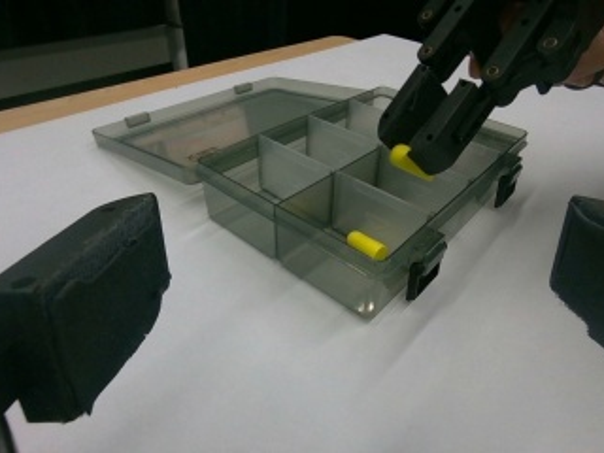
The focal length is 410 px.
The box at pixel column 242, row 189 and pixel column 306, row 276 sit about 0.057 meters from each other.
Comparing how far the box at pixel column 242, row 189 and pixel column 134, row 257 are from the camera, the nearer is pixel column 134, row 257.
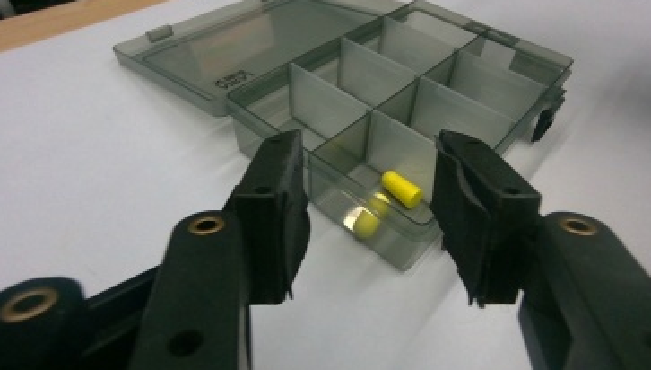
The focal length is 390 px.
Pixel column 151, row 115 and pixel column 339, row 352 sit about 0.194 meters from each other.
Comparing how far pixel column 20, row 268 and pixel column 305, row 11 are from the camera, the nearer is pixel column 20, row 268.
